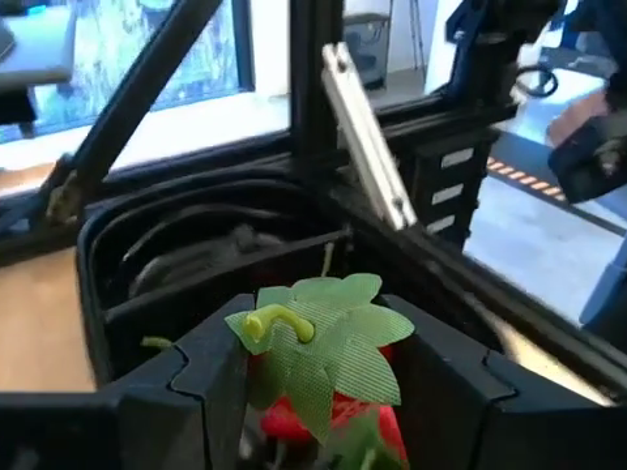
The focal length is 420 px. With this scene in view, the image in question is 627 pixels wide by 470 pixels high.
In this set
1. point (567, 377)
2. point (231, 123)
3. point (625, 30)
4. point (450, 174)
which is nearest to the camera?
point (567, 377)

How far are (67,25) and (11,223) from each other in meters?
0.564

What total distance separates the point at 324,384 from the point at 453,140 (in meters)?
0.433

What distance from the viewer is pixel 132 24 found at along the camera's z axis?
2692mm

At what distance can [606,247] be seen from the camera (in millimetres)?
1637

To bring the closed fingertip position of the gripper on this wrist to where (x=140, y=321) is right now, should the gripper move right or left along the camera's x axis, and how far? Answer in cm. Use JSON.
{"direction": "left", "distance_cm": 8.6}

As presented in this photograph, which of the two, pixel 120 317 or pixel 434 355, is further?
pixel 120 317

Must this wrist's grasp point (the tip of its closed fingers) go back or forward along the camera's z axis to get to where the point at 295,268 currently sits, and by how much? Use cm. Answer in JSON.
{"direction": "forward", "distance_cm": 13.4}

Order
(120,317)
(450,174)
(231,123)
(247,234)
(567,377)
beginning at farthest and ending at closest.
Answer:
1. (231,123)
2. (450,174)
3. (247,234)
4. (567,377)
5. (120,317)

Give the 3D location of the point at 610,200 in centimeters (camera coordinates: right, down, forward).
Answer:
(40.0, -4.7, 60.2)

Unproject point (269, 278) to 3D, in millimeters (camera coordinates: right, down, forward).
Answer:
(-25, 25, 238)

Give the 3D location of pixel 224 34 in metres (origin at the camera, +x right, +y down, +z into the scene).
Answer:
(-0.625, -1.393, 2.898)

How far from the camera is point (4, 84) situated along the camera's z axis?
1.455 feet

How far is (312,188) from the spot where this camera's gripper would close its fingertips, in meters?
0.180

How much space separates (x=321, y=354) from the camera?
0.079 meters

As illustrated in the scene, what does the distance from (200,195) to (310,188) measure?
2.89 inches

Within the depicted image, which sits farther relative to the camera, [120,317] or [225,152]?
[225,152]

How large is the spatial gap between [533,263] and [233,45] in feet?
7.896

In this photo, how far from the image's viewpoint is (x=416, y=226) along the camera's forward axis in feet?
1.059

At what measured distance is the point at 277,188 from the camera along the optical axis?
291 millimetres

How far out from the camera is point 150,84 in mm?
276

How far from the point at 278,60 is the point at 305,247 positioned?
9.850 ft

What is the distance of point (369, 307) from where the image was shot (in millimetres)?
87

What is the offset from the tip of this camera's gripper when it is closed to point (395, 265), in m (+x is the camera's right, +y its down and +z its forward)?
(0.041, -0.004, 0.116)

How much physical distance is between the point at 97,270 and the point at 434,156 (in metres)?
0.345

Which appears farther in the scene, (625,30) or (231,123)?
(231,123)

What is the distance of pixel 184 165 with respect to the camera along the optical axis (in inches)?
14.39
